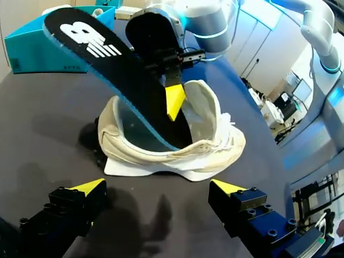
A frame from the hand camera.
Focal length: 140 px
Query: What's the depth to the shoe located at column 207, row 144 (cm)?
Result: Approximately 17.9 cm.
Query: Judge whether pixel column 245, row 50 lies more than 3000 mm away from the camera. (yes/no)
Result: No.
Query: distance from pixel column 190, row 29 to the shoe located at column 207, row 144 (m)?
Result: Approximately 0.271 m.
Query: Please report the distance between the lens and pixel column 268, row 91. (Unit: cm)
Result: Approximately 243.3 cm.
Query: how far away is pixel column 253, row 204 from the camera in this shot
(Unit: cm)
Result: Approximately 5.8 cm.
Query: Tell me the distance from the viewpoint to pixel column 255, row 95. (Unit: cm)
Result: Approximately 211.4 cm.
